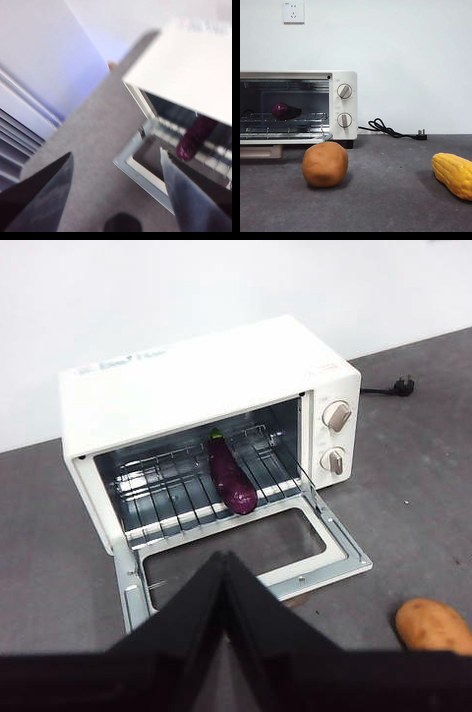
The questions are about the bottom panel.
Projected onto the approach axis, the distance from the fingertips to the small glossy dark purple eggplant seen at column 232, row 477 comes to 16in.
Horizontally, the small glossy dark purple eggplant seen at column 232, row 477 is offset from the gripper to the right.
